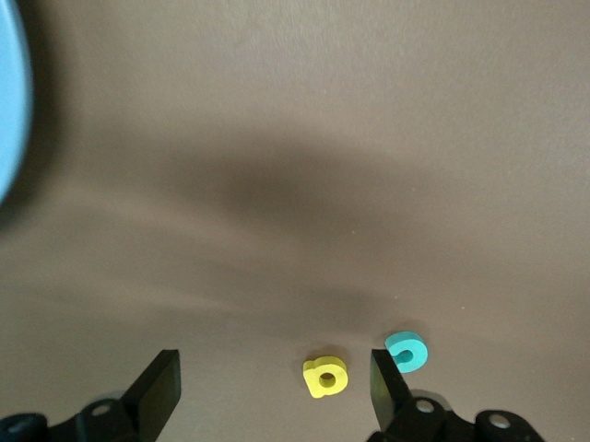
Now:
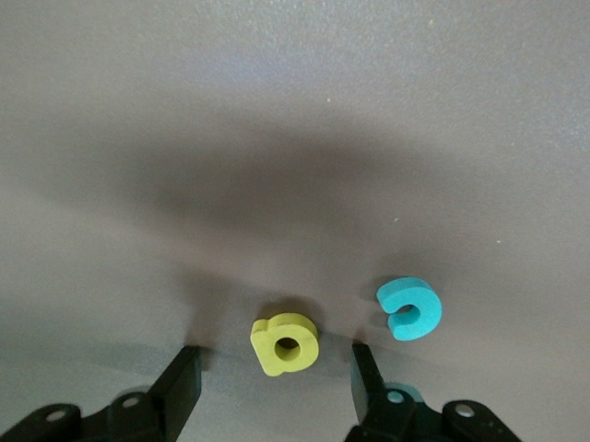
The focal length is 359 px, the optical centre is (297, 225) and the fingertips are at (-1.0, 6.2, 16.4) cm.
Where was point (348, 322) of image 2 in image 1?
[367, 361]
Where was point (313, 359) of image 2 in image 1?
[344, 386]
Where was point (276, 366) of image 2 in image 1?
[319, 391]
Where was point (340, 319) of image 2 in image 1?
[361, 360]
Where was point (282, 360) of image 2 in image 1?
[324, 387]
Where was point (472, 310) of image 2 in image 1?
[448, 353]
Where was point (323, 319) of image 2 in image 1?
[349, 360]
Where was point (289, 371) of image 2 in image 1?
[328, 394]
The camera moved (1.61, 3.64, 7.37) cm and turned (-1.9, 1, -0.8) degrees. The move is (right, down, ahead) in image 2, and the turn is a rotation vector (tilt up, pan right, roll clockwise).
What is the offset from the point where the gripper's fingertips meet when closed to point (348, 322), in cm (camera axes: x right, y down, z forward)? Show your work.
Same point in image 1: (367, 361)
Lens distortion: small
With the camera's turn undone = (367, 361) rotated by (1.9, -1, 0.8) degrees = (358, 348)
Parallax in y = 348 − 322 = 26 px
Pixels from centre = 348 − 225 = 123 px
Depth = (focal length × move down − pixels from centre × move ahead) / parallax = (359 × 3.64 − 123 × 7.37) / 26 = (1306.76 − 906.51) / 26 = 400.25 / 26 = 15.4 cm
Right of the camera = (x − centre x) × depth / focal length = (348 − 297) × 15.4 / 359 = 2.2 cm
Down from the camera = (y − centre y) × depth / focal length = (322 − 225) × 15.4 / 359 = 4.2 cm
From the fingertips = (right, down, depth) − fingertips = (2.2, 4.2, 15.4) − (-1.0, 6.2, 16.4) = (3.2, -2.0, -1.0) cm
Between the fingers? no
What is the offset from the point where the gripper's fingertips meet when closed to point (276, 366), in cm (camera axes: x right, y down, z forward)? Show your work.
Same point in image 1: (319, 391)
Lens distortion: small
With the camera's turn undone = (319, 391) rotated by (1.9, -1, 0.8) degrees = (310, 377)
Parallax in x = 310 − 276 = 34 px
Pixels from centre = 310 − 297 = 13 px
Depth = (focal length × move right − pixels from centre × move ahead) / parallax = (359 × 1.61 − 13 × 7.37) / 34 = (577.99 − 95.81) / 34 = 482.18 / 34 = 14.2 cm
Right of the camera = (x − centre x) × depth / focal length = (276 − 297) × 14.2 / 359 = -0.8 cm
Down from the camera = (y − centre y) × depth / focal length = (366 − 225) × 14.2 / 359 = 5.6 cm
From the fingertips = (right, down, depth) − fingertips = (-0.8, 5.6, 14.2) − (-1.0, 6.2, 16.4) = (0.2, -0.6, -2.2) cm
Between the fingers? yes
